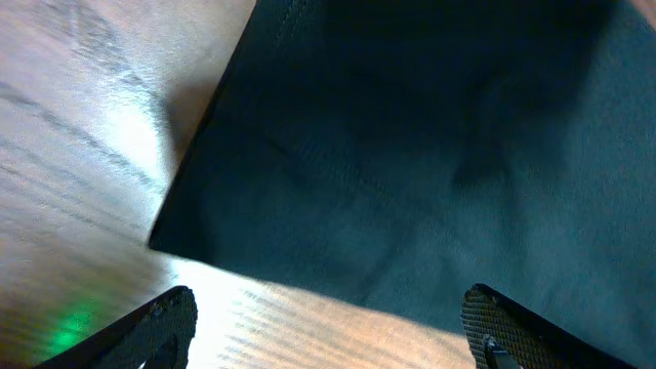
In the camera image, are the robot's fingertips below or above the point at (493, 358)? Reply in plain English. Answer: The robot's fingertips appear above the point at (493, 358) in the camera image.
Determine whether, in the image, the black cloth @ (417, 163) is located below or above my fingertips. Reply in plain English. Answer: In the image, the black cloth @ (417, 163) is above the fingertips.
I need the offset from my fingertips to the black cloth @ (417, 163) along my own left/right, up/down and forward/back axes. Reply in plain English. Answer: It's 3.2 cm to the right, 2.7 cm up and 4.0 cm forward.
